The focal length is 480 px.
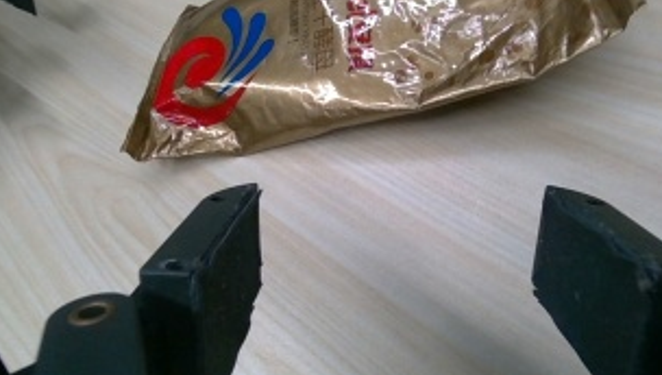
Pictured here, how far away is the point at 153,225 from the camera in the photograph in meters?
0.20

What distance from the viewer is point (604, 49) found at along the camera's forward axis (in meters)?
0.17

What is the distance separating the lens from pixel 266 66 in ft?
0.62

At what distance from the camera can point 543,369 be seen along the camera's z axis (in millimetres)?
127

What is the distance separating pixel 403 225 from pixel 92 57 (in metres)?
0.22

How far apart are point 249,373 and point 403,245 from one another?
6.5 centimetres

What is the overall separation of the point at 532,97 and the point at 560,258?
0.10m

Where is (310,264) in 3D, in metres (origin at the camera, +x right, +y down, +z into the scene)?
(-0.007, 0.027, 0.166)

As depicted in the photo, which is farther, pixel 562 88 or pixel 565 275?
pixel 562 88

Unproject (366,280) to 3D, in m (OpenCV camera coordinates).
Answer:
(0.012, 0.031, 0.157)

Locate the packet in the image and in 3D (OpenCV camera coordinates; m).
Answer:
[393,40], at (0.023, -0.054, 0.171)

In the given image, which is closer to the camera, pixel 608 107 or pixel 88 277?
pixel 608 107

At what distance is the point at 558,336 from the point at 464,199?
0.166 feet

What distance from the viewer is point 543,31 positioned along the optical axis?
0.15m

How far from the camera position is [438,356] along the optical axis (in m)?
0.14

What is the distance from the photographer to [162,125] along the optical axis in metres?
0.20

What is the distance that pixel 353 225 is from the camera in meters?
0.17

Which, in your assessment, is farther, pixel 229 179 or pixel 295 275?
pixel 229 179
